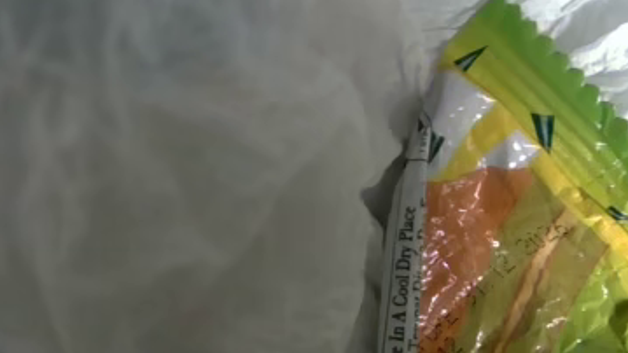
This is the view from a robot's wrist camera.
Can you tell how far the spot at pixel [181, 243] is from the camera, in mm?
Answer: 93
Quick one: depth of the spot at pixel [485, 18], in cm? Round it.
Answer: 8
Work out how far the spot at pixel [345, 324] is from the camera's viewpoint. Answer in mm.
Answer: 85
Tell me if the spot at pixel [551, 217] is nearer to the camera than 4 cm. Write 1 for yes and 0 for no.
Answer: 0
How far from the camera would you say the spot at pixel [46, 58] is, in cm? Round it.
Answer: 9
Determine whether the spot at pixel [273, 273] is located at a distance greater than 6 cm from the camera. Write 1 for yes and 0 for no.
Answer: 1
